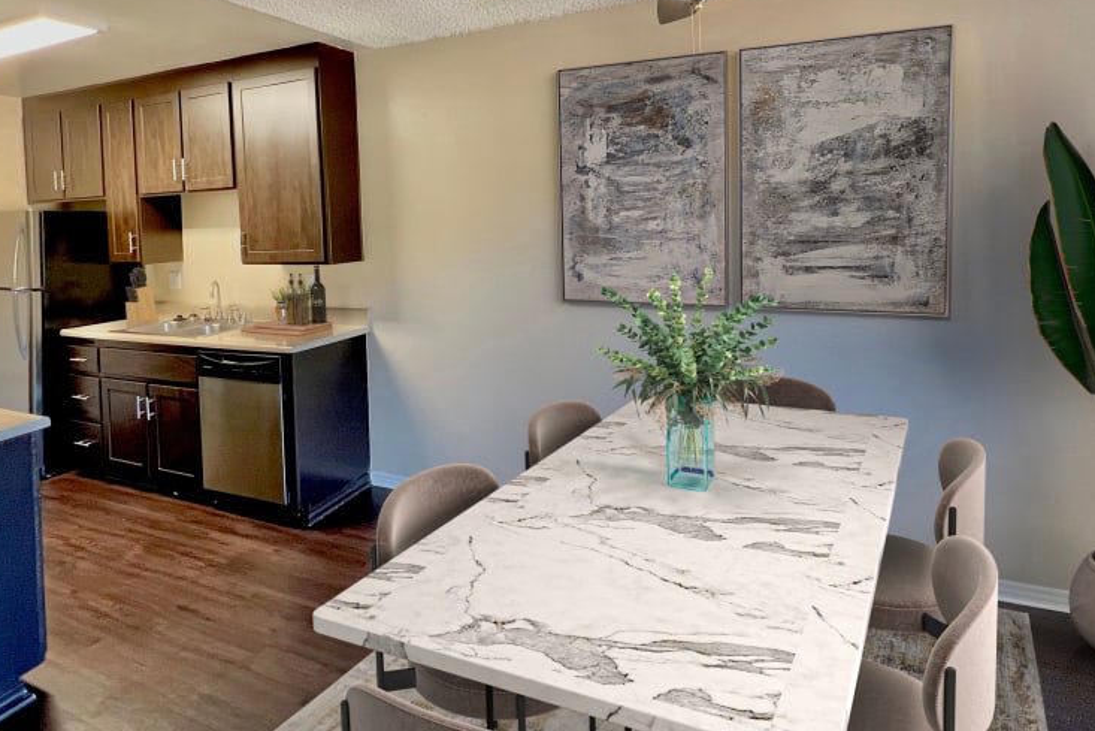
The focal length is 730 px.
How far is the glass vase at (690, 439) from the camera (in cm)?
175.2
